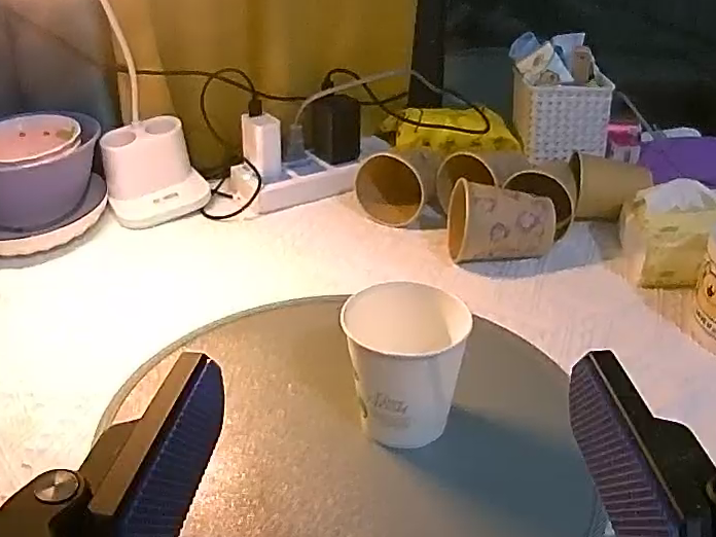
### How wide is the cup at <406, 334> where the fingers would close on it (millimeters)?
58

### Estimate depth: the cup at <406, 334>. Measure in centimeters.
37.9

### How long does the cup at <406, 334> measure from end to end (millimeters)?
99

